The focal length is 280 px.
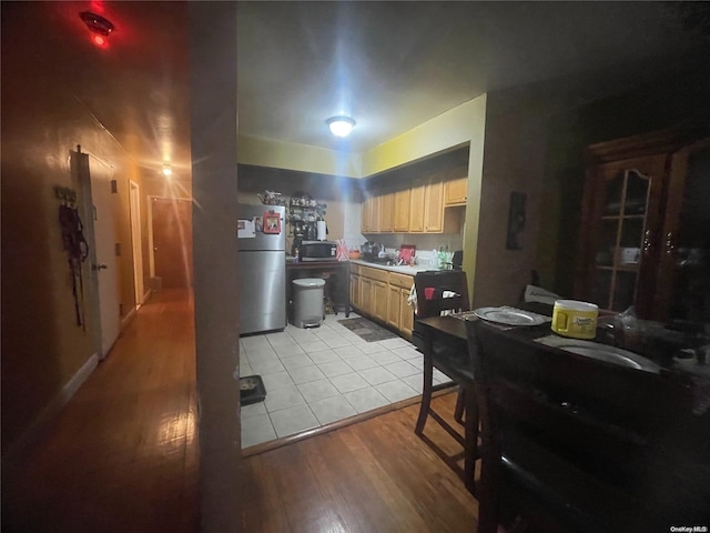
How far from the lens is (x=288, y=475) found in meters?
1.39

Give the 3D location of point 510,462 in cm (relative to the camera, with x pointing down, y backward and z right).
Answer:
(58, -82, 46)

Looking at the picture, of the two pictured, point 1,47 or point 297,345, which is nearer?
point 1,47

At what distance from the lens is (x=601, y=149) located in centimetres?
209

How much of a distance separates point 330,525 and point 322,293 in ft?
8.72

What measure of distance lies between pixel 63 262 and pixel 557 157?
410cm

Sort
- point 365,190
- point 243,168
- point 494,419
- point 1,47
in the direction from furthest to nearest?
1. point 365,190
2. point 243,168
3. point 1,47
4. point 494,419

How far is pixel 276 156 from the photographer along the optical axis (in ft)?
11.5

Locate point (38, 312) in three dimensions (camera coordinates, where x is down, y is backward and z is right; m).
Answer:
(0.27, -1.62, -1.85)

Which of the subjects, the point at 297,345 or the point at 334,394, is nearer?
the point at 334,394

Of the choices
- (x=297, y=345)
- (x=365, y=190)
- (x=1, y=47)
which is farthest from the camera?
(x=365, y=190)

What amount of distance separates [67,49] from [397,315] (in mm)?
3248

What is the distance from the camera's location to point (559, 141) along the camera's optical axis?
255cm

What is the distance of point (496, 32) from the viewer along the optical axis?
153 centimetres

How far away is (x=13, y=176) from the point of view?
142cm

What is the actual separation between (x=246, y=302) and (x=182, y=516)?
7.32 ft

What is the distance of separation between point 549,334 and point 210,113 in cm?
154

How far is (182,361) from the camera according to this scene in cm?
266

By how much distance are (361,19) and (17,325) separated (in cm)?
237

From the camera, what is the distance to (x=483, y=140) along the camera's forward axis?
2252 millimetres

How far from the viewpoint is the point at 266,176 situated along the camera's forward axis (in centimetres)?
409

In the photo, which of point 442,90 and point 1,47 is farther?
point 442,90

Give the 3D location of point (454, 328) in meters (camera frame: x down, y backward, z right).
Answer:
(0.30, -1.34, 0.48)
